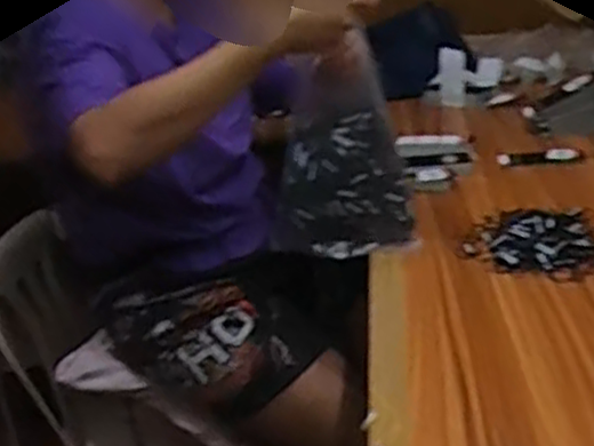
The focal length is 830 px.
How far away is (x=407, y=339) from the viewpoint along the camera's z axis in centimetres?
82.8

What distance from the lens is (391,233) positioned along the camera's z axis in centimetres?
101.9

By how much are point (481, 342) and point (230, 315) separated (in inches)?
17.39

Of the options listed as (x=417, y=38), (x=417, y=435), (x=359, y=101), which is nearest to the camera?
(x=417, y=435)

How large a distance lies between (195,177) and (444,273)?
1.188 feet

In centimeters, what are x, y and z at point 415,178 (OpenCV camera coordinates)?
(16.9, -6.3, 119.2)

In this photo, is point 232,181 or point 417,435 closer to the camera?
point 417,435

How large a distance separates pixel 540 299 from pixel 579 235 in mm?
135

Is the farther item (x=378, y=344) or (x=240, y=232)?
(x=240, y=232)

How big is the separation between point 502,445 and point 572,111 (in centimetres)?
78.2

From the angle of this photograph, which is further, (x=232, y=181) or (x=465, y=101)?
(x=465, y=101)

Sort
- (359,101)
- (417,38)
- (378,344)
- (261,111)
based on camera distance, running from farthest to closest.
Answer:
(417,38) → (261,111) → (359,101) → (378,344)

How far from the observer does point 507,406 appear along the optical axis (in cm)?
71.4

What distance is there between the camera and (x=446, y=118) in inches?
57.31

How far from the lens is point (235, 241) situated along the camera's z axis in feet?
4.031

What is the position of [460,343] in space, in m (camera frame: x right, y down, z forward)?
(0.160, 0.118, 0.814)

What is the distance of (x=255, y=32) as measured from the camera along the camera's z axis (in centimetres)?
135.4

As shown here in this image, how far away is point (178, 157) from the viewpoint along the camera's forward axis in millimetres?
1073

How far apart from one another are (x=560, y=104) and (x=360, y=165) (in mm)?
462

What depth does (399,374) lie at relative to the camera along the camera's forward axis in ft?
2.533

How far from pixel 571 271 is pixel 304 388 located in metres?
0.422

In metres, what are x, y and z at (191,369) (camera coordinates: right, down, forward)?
(-0.150, 0.208, 1.175)

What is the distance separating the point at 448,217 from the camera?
1070 millimetres
